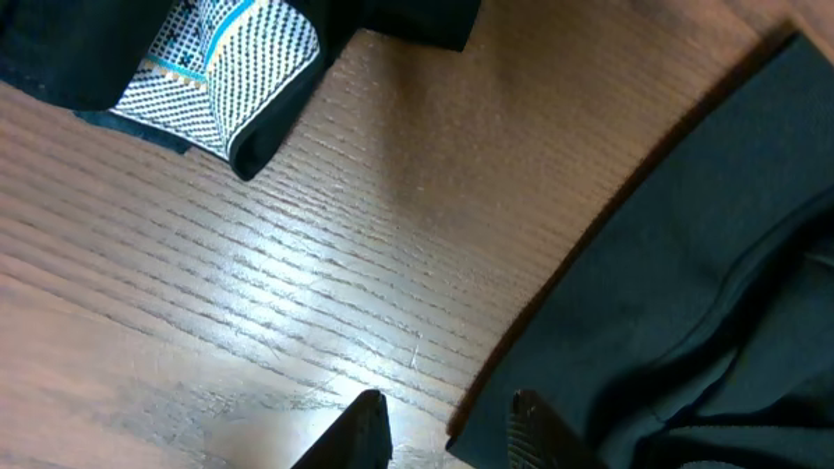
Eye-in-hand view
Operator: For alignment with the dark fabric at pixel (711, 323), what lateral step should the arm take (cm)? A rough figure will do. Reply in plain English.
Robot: The lateral move that lines the hand up with the dark fabric at pixel (711, 323) is 11 centimeters right.
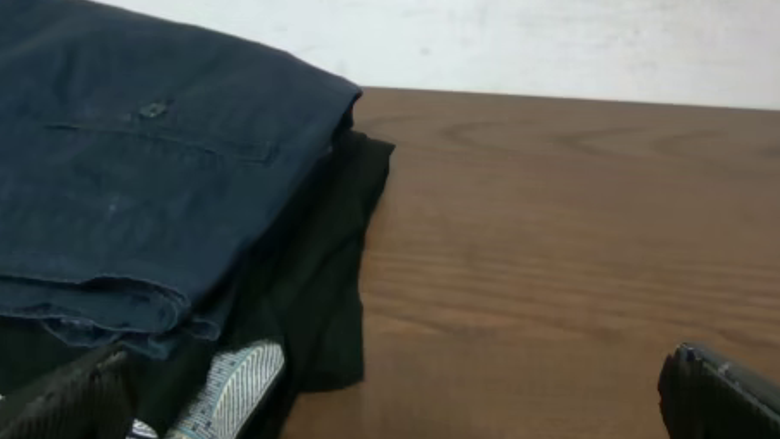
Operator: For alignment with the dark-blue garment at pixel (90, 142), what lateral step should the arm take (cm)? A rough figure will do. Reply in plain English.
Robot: The lateral move that lines the hand up with the dark-blue garment at pixel (90, 142) is 15 centimeters left.
